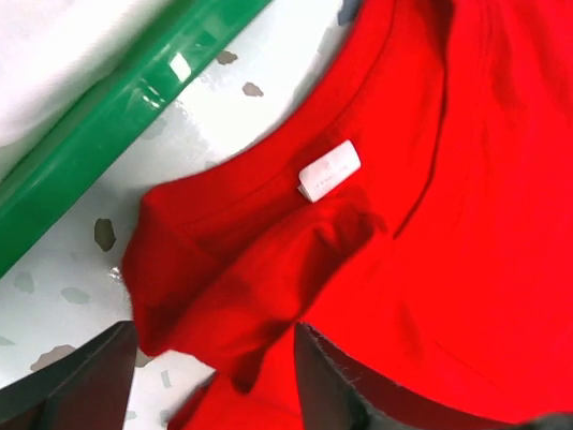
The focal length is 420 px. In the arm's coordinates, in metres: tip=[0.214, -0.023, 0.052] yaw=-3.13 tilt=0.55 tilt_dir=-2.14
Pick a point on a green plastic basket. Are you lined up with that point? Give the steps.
Green plastic basket: at (194, 29)
Spot straight below the gripper: (194, 295)
Offset right in the image ≈ -0.009 m
Offset up in the image ≈ 0.091 m
Image right, in the arm's axes = (cos(yaw), sin(yaw)) = (cos(-3.13), sin(-3.13)) = (-1.000, -0.012)
Image up, in the arm's axes = (-sin(yaw), cos(yaw)) = (0.012, -1.000)
Move = offset right · image right + offset up · image up = -0.009 · (-1.000, -0.012) + 0.091 · (0.012, -1.000) = (0.010, -0.091) m
Goal = tip + move = (0.214, -0.023) + (0.010, -0.091) = (0.224, -0.114) m
Distance to move = √(0.010² + (-0.091)²) = 0.092 m
Lined up (within 0.02 m)? 0.092 ≥ 0.02, so no
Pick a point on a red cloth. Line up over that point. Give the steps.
Red cloth: at (430, 265)
Spot straight below the gripper: (194, 295)
Offset right in the image ≈ 0.134 m
Offset up in the image ≈ -0.010 m, after correcting for the viewing angle (in raw pixels, the point is above the landing spot)
Image right, in the arm's axes = (cos(yaw), sin(yaw)) = (cos(-3.13), sin(-3.13)) = (-1.000, -0.012)
Image up, in the arm's axes = (-sin(yaw), cos(yaw)) = (0.012, -1.000)
Move = offset right · image right + offset up · image up = 0.134 · (-1.000, -0.012) + (-0.010) · (0.012, -1.000) = (-0.134, 0.008) m
Goal = tip + move = (0.214, -0.023) + (-0.134, 0.008) = (0.080, -0.015) m
Distance to move = √((-0.134)² + 0.008²) = 0.134 m
Lined up before the move (within 0.02 m)? 0.134 ≥ 0.02, so no
